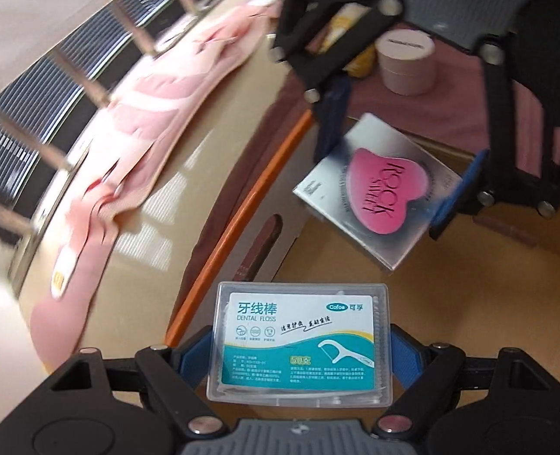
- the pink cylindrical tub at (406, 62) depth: 25.5 cm.
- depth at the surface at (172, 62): 48.5 cm.
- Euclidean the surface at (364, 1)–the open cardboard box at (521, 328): 22.0 cm.
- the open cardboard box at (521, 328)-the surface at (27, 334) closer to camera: The open cardboard box at (521, 328).
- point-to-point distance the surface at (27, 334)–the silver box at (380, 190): 53.7 cm.
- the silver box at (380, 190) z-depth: 15.5 cm.
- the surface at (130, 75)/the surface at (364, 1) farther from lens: The surface at (130, 75).
